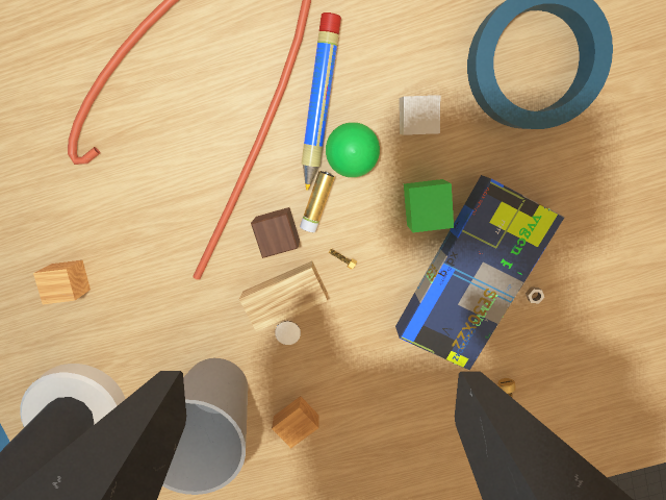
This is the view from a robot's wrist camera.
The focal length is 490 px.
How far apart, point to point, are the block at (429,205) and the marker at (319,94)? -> roughly 12.2 centimeters
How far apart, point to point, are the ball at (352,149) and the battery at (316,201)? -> roughly 5.9 centimeters
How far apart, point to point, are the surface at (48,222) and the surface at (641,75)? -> roughly 50.5 centimeters
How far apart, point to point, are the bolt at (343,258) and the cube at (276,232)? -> roughly 6.7 centimeters
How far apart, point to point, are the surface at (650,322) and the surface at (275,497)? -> roughly 39.5 centimeters
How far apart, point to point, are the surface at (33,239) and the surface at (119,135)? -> roughly 12.0 centimeters
